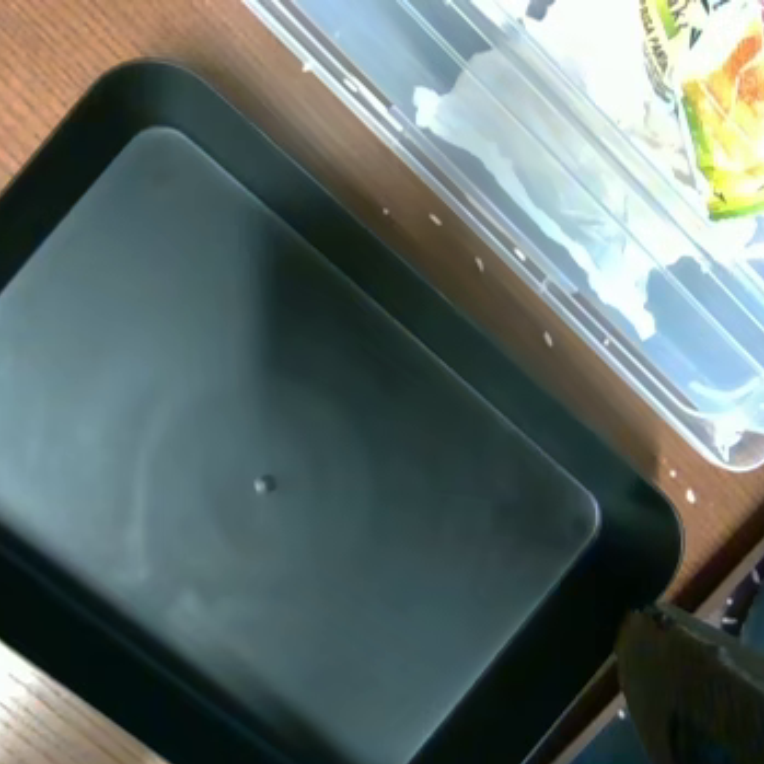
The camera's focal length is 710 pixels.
Q: Horizontally, is the tissue near 541,152 to the left or right of the gripper in the frame?
A: right
Q: Can you tell me whether the gripper should move up or down in the image to get closer to the wrapper near 754,88?
A: up
Q: To get to the wrapper near 754,88, must the tissue near 541,152 move right or left in the picture?
A: right
Q: which vertical way in the frame should the gripper move to line up with the tissue near 541,152?
A: up
